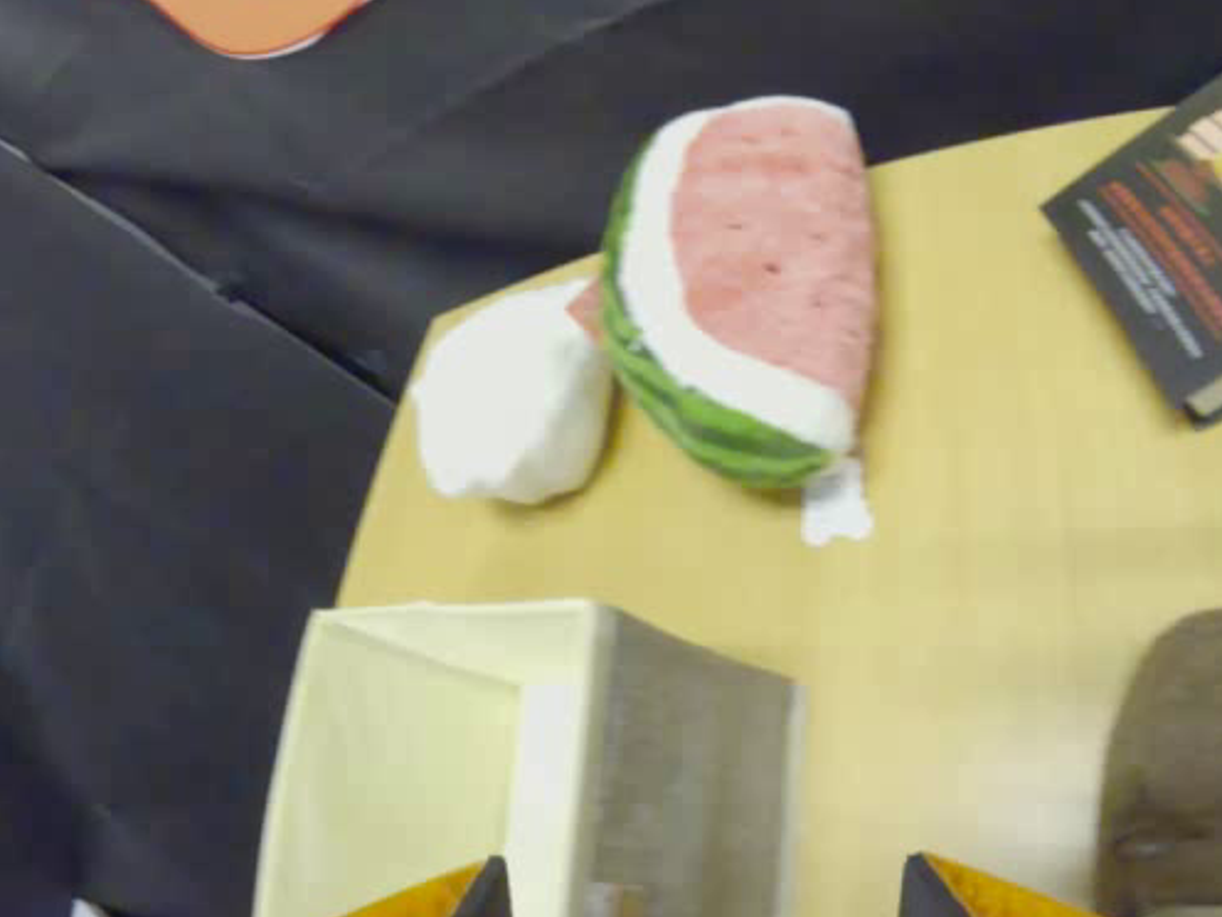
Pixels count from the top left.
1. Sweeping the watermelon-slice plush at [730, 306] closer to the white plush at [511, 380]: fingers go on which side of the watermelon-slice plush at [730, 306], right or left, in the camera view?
right
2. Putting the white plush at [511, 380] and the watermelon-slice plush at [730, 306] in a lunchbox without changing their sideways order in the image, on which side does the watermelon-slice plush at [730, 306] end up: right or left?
right
